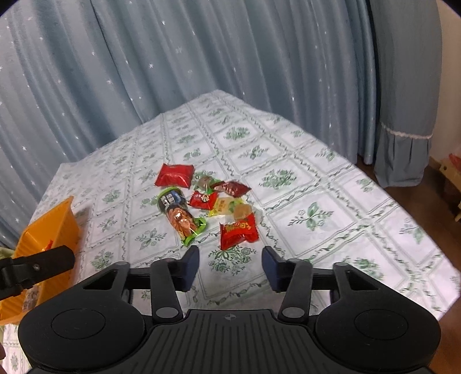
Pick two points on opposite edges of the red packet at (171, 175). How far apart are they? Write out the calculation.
Physical size ≈ 6.5 cm
Edge pixels: (157, 174), (193, 177)
Size in pixels = √((193 - 157)² + (177 - 174)²) = 36 px
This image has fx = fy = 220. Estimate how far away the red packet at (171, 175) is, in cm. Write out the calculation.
Distance from the camera = focal length × physical size / size in pixels = 220 × 6.5 / 36 = 39.7 cm
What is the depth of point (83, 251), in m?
0.328
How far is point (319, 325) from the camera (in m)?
0.049
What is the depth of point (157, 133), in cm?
60.6
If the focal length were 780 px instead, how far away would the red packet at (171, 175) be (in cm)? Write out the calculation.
Distance from the camera = focal length × physical size / size in pixels = 780 × 6.5 / 36 = 140.8 cm
